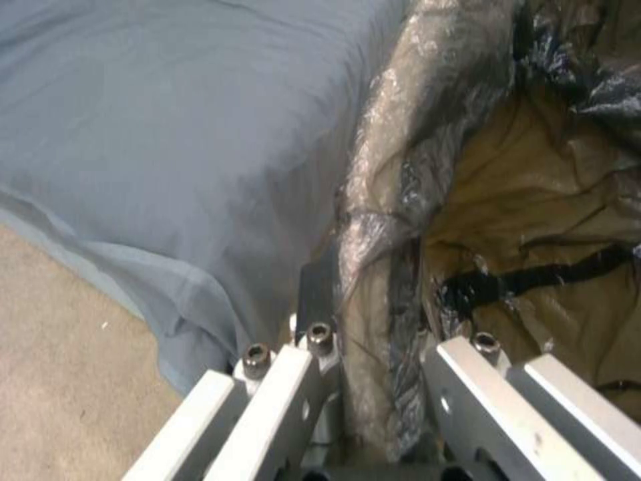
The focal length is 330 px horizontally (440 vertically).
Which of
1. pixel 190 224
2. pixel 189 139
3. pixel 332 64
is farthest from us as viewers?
pixel 332 64

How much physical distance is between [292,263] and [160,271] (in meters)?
0.169

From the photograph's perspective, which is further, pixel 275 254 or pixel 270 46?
pixel 270 46

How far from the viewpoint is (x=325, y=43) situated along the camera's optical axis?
47.8 centimetres

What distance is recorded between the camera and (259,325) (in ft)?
1.083

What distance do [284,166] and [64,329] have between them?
0.500 meters

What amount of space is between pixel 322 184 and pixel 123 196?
0.236m

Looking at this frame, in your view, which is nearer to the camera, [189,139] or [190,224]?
[190,224]

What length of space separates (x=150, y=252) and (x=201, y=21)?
0.391 m

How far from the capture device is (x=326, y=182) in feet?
1.471

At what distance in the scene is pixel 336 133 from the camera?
0.443 meters

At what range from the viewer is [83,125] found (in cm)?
36.7

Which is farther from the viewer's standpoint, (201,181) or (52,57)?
(52,57)

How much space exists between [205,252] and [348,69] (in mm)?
308

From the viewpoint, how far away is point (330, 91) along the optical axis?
0.434 meters

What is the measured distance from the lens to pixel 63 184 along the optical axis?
31.3 cm

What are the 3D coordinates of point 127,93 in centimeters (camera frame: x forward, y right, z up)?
(40.7, -24.2, 14.5)

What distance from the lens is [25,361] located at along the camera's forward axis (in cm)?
54.2

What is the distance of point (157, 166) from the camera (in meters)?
0.324

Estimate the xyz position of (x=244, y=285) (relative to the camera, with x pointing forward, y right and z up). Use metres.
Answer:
(0.304, -0.070, -0.027)

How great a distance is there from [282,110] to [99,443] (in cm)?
44.2

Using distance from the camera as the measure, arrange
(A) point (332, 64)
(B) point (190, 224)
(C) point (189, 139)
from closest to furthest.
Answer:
(B) point (190, 224) → (C) point (189, 139) → (A) point (332, 64)

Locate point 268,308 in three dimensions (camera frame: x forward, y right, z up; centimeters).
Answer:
(34.8, -5.4, -5.0)
